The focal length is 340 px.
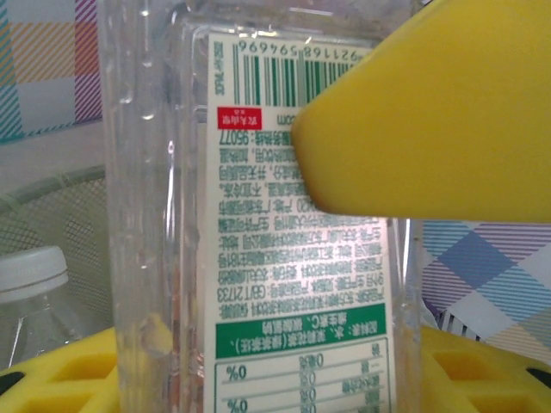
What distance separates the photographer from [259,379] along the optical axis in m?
0.060

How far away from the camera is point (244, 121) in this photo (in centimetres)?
6.2

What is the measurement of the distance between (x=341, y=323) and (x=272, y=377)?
0.016 meters

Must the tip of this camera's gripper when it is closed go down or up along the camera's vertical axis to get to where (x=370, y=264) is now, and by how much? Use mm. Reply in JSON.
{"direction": "up", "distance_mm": 24}

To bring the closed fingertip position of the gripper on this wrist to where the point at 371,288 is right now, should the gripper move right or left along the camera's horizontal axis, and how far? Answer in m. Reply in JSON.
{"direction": "right", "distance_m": 0.019}

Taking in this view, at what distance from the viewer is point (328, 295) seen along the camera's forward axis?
0.211 ft

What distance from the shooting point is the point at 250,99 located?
63 millimetres

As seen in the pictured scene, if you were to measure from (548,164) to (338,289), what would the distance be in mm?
39

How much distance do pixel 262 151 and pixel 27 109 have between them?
24.00 inches

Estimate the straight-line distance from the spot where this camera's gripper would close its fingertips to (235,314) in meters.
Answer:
0.037

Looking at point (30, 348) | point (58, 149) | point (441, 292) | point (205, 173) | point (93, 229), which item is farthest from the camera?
point (441, 292)

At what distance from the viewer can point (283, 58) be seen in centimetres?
6.4

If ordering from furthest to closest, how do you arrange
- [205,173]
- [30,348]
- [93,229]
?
[93,229]
[30,348]
[205,173]

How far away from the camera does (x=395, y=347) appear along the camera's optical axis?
67 mm

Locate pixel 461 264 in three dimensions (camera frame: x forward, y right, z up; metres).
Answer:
(0.612, 0.349, -0.104)

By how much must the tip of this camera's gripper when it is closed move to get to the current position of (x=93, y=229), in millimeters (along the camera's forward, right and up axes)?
(99, -102, 23)

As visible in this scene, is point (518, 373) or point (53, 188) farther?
point (53, 188)

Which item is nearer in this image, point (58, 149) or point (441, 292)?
point (58, 149)

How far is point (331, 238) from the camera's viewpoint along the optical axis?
0.214 feet

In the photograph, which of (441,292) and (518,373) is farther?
(441,292)

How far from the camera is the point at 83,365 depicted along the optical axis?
0.069 meters

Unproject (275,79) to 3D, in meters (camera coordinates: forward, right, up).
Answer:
(0.064, 0.001, 0.024)

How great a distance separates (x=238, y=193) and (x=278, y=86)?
2.2cm

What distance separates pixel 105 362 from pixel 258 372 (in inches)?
1.24

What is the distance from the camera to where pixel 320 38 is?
0.215ft

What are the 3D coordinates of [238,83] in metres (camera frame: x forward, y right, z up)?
(0.062, -0.006, 0.023)

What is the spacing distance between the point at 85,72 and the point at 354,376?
64.8 cm
